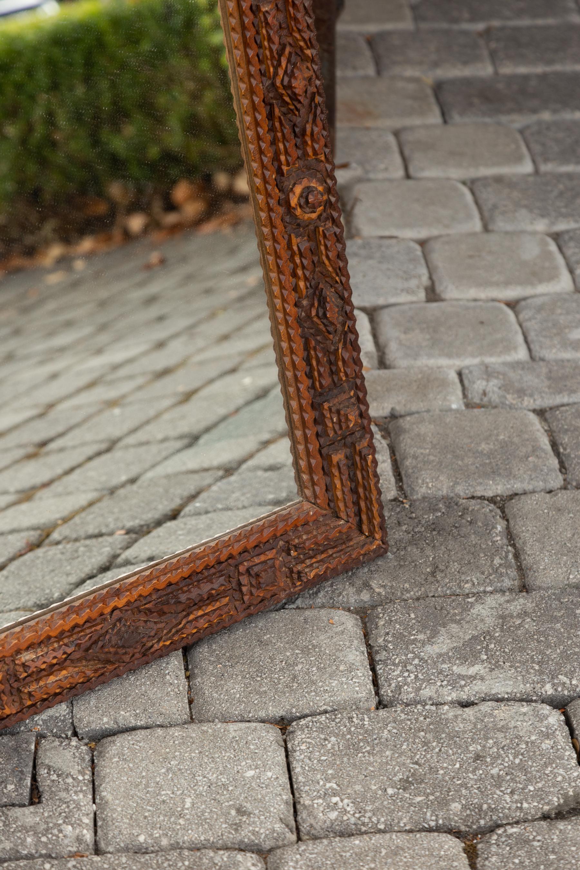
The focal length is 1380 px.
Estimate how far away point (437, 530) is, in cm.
118.3
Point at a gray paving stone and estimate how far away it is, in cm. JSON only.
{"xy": [427, 558], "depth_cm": 115.5}
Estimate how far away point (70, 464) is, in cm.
126.0
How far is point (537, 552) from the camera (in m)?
1.15
